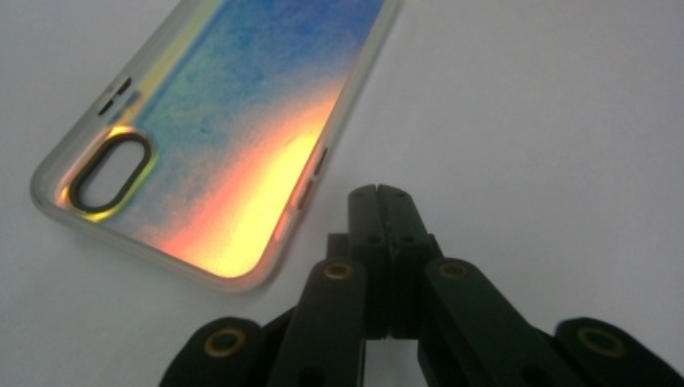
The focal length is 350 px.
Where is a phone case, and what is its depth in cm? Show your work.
Pixel: (229, 97)
Edge pixels: (129, 63), (322, 157)
Apparent size = √((322 - 129)² + (157 - 63)²) = 215 px
Real size ≈ 8.3 cm
Depth = focal length × real size / apparent size = 350 × 8.3 / 215 = 13.5 cm
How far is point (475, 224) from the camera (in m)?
0.127
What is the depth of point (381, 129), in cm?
13.6
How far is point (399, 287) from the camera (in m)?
0.076
